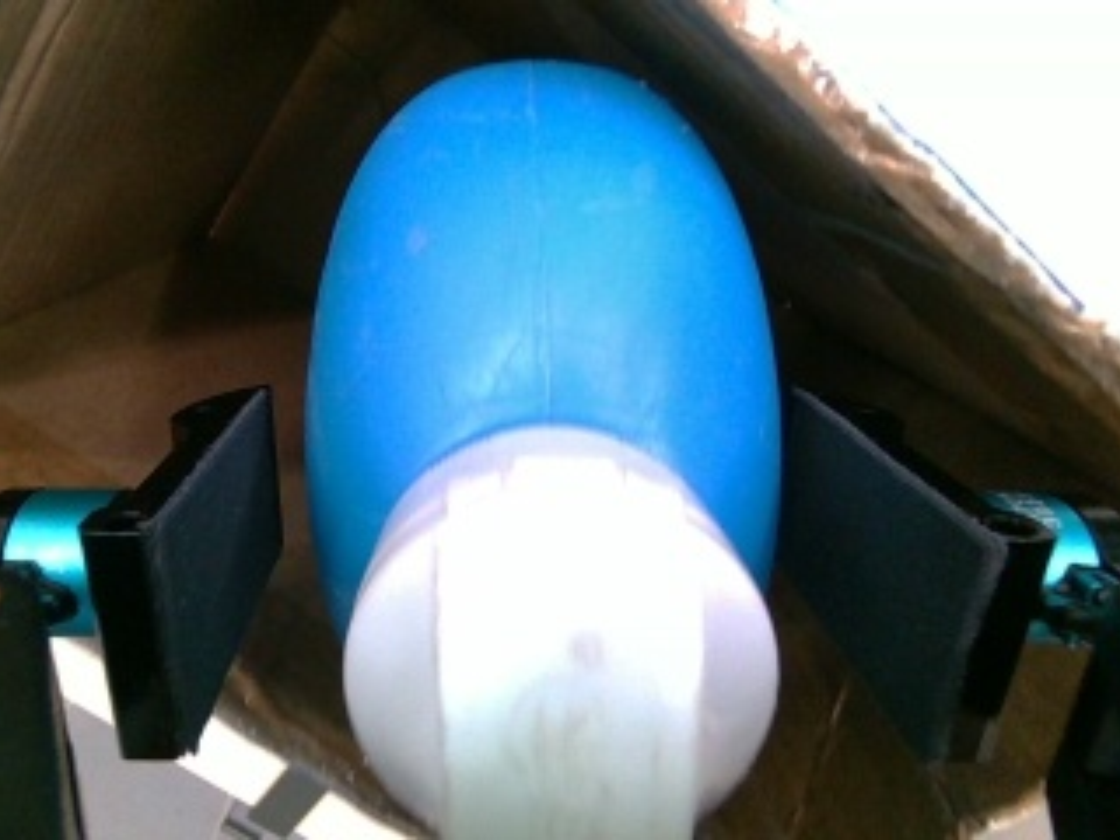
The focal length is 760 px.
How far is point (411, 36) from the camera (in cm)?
21.5
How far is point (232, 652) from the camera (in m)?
0.082
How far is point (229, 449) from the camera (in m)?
0.083
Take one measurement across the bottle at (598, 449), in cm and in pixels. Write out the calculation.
Real span ≈ 4.3 cm
Opposite edges: (306, 449), (778, 449)
Span in the image = 778 − 306 = 472 px
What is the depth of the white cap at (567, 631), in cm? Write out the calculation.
Real span ≈ 2.6 cm
Opposite edges: (351, 631), (771, 631)
Span in the image = 771 − 351 = 420 px
Depth = focal length × real span / span in the image = 760 × 2.6 / 420 = 4.7 cm
